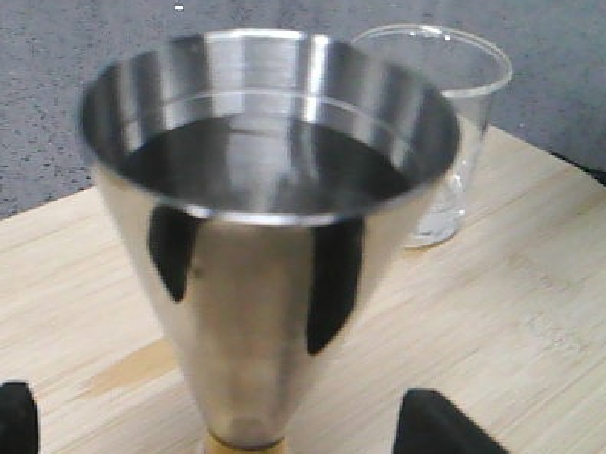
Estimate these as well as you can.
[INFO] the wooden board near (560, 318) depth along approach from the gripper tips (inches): 4
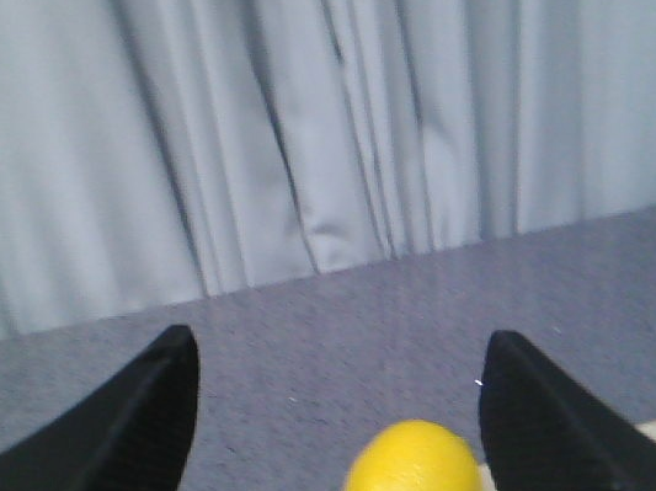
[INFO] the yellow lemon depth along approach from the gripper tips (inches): 6
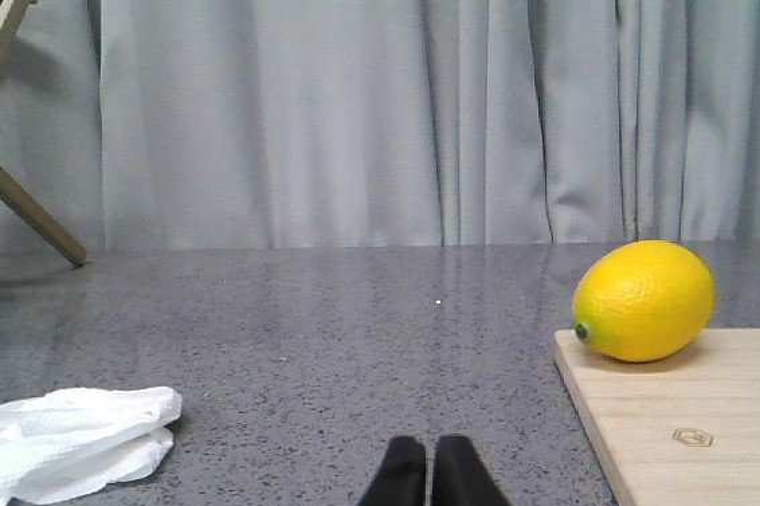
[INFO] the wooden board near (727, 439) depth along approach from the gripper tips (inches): 6
